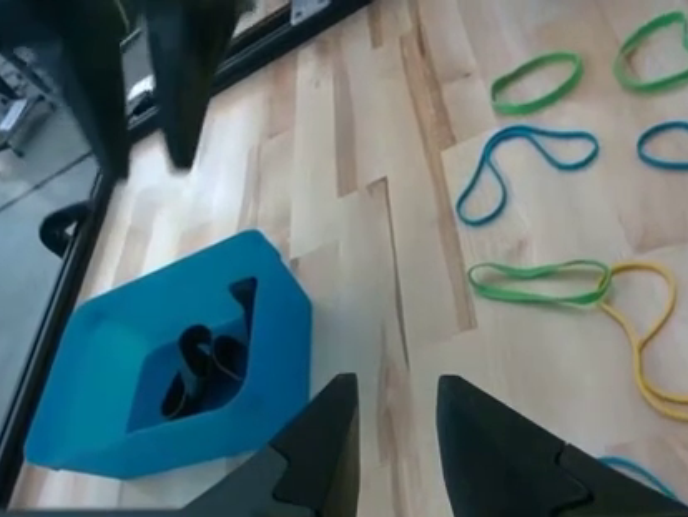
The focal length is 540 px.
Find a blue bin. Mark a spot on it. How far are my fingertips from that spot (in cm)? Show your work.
Where the fingertips would meet: pixel (400, 398), depth ≈ 11.0 cm
Blue bin: pixel (110, 371), depth ≈ 41.7 cm
Ahead = object depth − fingertip depth = 41.7 − 11.0 = 30.7 cm
Right of the fingertips ≈ -19.7 cm
Down from the fingertips ≈ 3.3 cm
Straight-line distance = √(ahead² + right² + down²) = √(30.7² + (-19.7)² + 3.3²) = 36.6 cm
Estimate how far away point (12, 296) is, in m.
2.711
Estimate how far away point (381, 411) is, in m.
0.304
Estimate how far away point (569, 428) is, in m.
0.247
